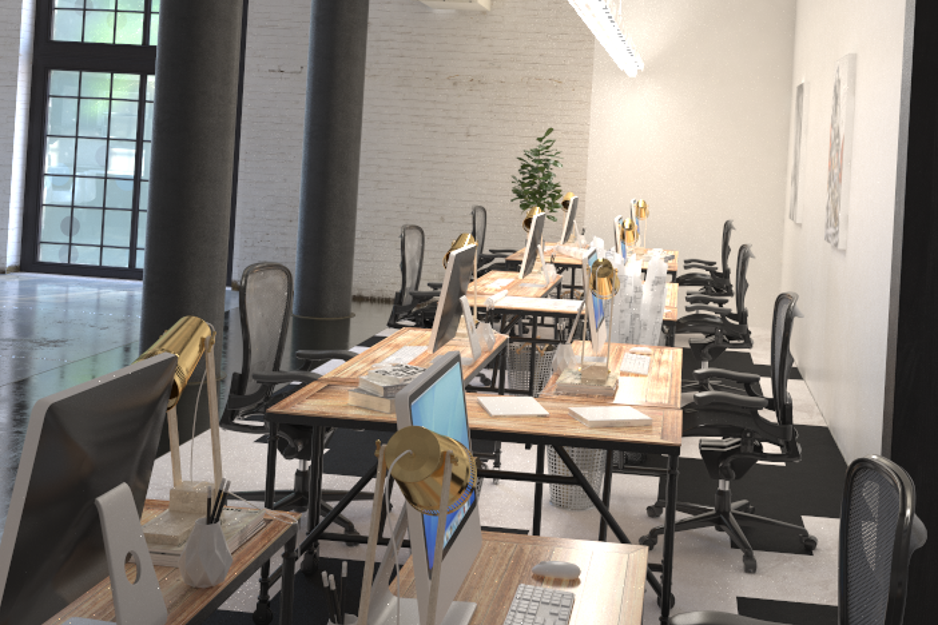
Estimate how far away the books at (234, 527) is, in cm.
264.4
